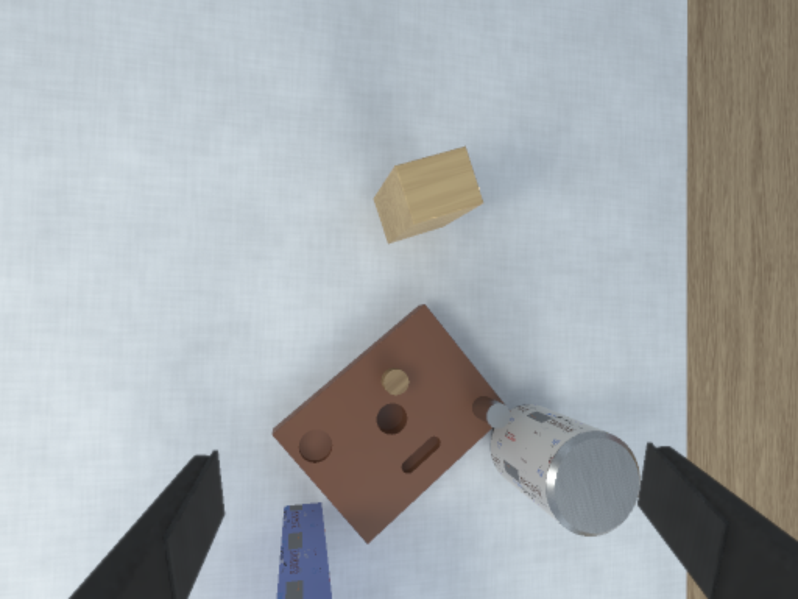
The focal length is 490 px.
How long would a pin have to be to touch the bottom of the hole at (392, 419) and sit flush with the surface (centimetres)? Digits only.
2

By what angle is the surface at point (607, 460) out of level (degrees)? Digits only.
0

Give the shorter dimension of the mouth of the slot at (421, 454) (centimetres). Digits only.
1

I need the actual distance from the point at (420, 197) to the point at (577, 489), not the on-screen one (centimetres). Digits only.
23

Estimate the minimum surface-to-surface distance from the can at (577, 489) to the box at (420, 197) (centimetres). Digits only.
18

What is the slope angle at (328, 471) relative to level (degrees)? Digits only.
0

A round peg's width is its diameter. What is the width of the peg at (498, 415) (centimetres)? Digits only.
2

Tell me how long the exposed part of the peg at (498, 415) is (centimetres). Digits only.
3

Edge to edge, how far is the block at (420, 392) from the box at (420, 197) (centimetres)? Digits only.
6

